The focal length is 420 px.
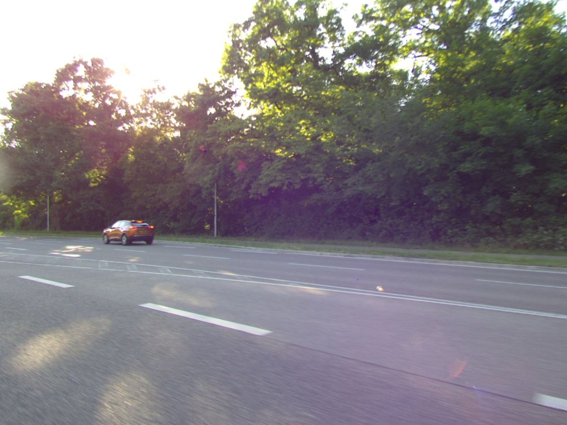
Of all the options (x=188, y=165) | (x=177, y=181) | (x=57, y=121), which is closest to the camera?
(x=188, y=165)

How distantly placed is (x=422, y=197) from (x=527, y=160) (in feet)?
16.3

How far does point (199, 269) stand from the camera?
43.7ft

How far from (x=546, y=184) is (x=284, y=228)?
49.3 ft

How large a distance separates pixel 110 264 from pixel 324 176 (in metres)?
12.8

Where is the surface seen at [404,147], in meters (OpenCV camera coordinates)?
(5.73, -3.00, 20.08)

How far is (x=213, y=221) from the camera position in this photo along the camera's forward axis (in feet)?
124

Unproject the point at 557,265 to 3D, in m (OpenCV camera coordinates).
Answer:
(7.83, 1.49, 12.18)

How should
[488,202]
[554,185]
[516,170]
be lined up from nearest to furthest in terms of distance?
[554,185] < [516,170] < [488,202]

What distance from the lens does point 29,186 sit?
3658 centimetres

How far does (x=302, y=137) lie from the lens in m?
25.9

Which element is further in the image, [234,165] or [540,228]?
[234,165]

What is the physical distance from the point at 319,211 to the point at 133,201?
2433 cm

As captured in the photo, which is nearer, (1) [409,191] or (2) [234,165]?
(1) [409,191]

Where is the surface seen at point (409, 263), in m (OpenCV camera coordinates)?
(4.38, 1.73, 14.80)

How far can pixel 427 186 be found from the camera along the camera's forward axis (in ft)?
69.8

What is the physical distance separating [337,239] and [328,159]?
4.64 meters

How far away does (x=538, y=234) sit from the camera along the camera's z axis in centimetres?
1742

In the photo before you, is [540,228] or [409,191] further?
[409,191]

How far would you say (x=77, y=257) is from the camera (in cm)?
1839

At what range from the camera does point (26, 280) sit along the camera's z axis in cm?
1077

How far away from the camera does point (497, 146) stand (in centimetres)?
1834

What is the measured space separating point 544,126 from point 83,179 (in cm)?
3585
